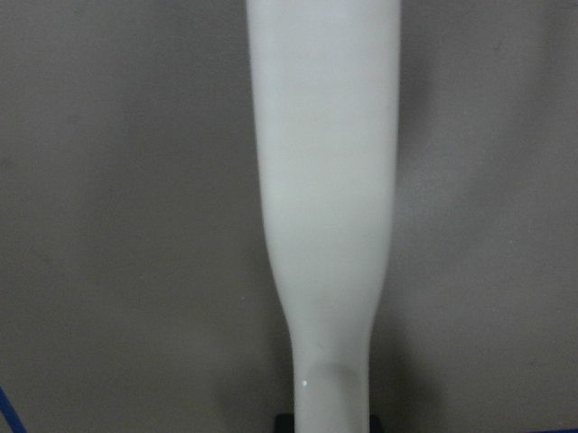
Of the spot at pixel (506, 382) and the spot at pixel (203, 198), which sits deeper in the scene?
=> The spot at pixel (506, 382).
